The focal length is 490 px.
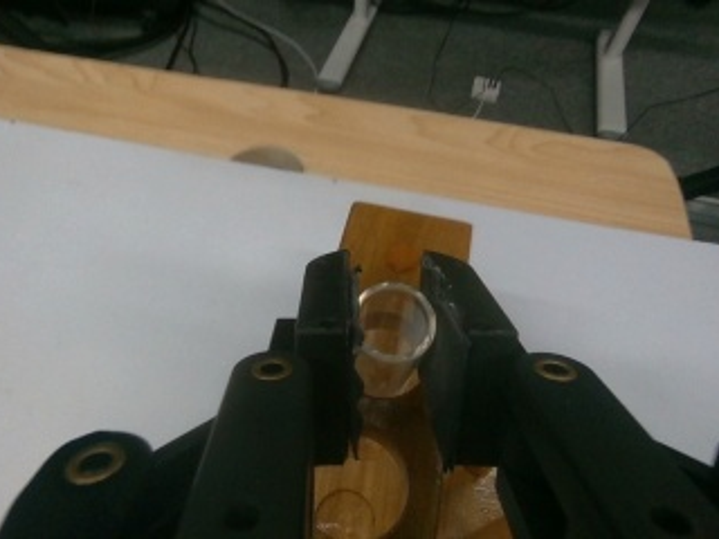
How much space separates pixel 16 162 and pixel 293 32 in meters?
1.428

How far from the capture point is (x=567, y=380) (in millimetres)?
70

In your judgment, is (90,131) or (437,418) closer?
(437,418)

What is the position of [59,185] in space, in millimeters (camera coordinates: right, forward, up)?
(-161, 253, 45)

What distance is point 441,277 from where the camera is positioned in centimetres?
9.2

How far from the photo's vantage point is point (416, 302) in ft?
0.273

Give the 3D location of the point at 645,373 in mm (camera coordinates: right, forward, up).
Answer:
(120, 209, -44)

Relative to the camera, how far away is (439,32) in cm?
152.6

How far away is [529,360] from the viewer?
0.244 feet

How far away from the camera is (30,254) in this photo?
22.7 centimetres

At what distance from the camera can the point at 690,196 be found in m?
1.108

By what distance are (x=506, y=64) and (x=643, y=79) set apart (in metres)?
0.390

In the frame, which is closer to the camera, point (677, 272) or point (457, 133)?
point (677, 272)

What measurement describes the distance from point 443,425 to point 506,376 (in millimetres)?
14

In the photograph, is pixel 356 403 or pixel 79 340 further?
pixel 79 340

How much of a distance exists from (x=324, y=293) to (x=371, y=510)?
3.6 cm

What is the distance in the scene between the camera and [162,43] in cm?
146.6
